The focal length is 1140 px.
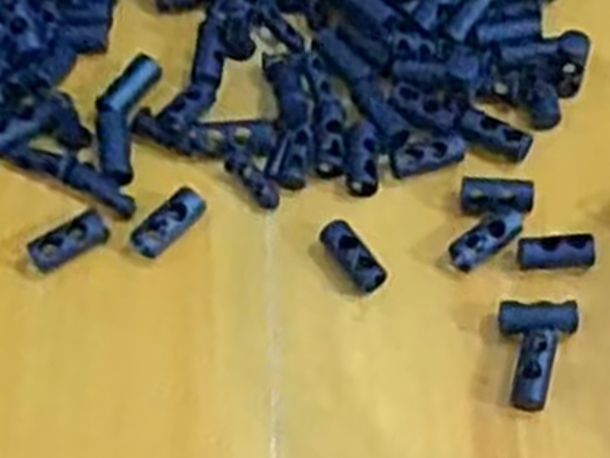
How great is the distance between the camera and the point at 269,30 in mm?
313

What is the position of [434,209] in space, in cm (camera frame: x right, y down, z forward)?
(3.2, -0.5, 28.2)

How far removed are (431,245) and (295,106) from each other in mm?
50

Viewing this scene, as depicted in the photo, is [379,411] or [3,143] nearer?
[379,411]

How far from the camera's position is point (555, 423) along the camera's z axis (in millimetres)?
250

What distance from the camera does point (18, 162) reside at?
11.56 inches

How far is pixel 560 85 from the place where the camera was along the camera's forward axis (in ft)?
0.97

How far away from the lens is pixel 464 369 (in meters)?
0.26

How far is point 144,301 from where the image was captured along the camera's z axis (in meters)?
0.28

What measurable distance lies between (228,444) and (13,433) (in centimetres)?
4.7

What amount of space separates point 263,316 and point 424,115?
6.7 cm

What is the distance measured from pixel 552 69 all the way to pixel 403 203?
0.183 feet

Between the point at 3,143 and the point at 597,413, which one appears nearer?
the point at 597,413

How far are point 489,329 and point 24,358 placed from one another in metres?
0.11

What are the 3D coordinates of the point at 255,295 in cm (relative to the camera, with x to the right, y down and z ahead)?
(-1.1, 1.6, 27.4)

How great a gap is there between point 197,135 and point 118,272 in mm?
40

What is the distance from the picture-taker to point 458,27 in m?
0.30

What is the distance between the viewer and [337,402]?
0.26 m

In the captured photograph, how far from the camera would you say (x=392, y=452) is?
25.1cm

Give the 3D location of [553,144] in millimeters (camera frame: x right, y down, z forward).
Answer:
(64, -22, 290)
